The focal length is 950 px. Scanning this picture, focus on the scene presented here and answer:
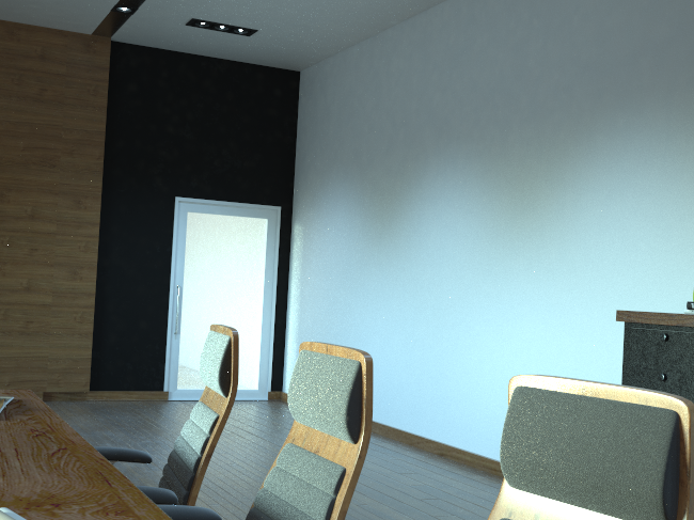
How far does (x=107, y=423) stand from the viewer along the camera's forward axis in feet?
27.1

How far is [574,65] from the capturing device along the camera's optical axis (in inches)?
247

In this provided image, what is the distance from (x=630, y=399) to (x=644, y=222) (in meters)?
4.30

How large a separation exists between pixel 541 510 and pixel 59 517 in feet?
2.94

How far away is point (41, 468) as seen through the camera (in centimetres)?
224

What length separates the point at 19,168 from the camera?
9.35 metres

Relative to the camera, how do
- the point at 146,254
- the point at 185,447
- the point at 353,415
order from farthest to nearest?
the point at 146,254 > the point at 185,447 > the point at 353,415

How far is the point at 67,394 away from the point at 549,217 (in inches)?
217

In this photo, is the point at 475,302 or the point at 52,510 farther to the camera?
the point at 475,302

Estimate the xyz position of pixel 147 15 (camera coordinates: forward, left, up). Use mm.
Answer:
(8833, 1847, 2269)

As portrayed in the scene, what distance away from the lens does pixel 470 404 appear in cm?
714

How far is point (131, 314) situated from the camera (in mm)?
9898

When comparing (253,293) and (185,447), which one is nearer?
(185,447)

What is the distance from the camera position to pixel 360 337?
8.91m

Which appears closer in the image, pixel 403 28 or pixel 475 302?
pixel 475 302

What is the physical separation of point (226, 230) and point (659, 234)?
5827 millimetres

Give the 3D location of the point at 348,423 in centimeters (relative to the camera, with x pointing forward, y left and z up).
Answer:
(209, 0, -36)

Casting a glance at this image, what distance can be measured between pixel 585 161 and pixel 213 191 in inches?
203

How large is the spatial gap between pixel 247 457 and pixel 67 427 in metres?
4.18

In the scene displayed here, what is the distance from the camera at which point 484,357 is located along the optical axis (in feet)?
23.0

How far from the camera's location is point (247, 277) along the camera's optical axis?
10472mm

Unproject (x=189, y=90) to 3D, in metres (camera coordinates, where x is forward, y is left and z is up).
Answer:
(10.18, 1.69, 1.82)

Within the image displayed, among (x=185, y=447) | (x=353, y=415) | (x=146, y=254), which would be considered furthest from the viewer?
(x=146, y=254)
